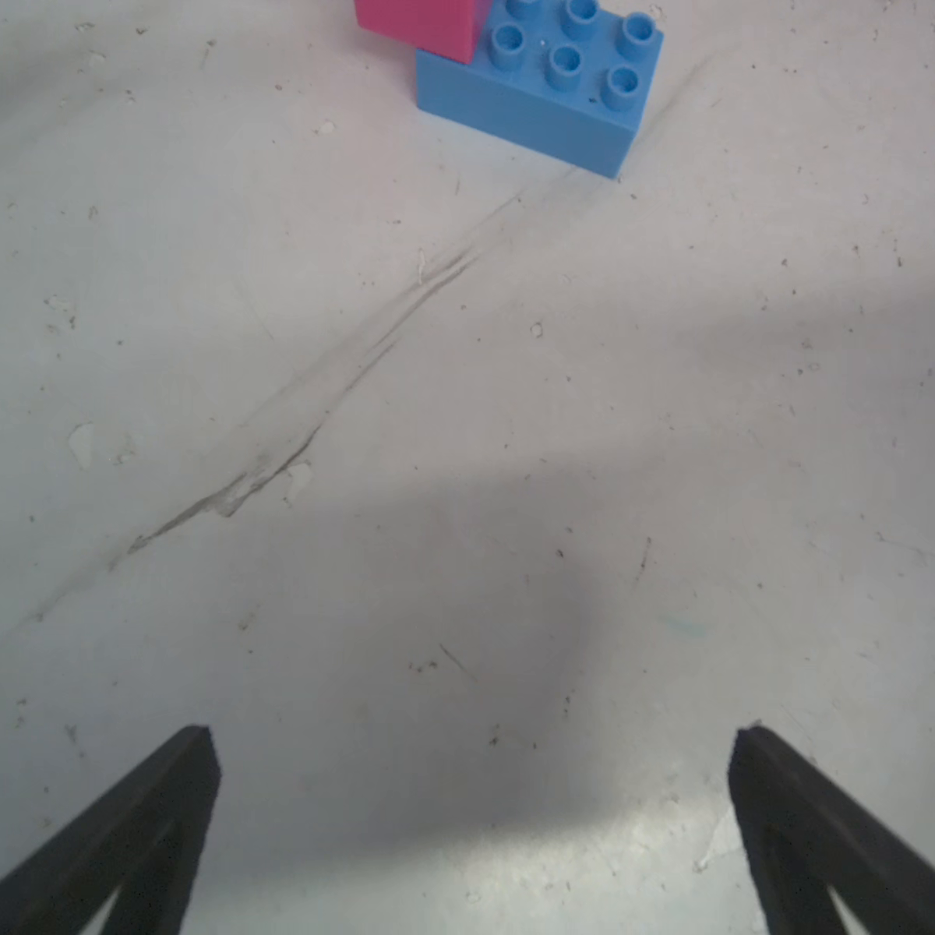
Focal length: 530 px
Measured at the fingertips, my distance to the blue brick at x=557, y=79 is 0.152 meters.
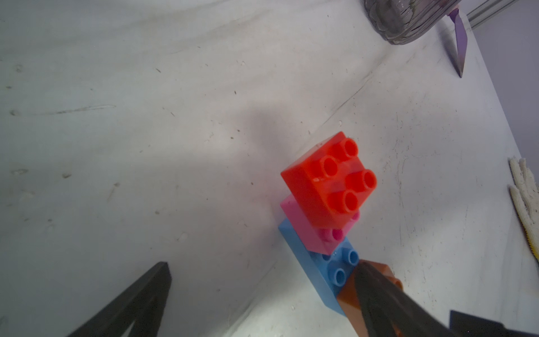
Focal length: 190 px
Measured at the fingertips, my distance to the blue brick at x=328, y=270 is 0.046 meters.
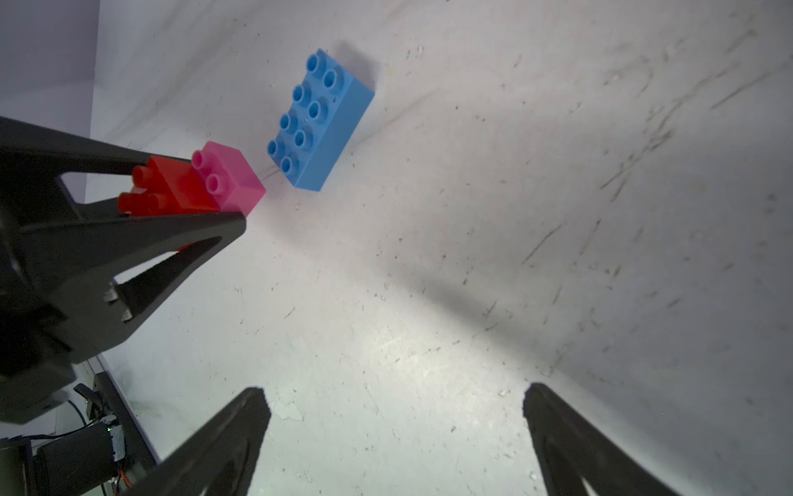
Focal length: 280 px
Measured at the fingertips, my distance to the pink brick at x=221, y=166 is 0.128 meters.
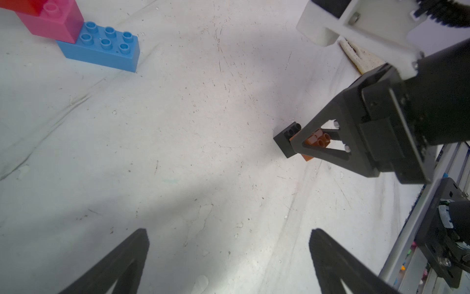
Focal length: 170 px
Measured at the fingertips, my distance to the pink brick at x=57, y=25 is 0.211 meters.
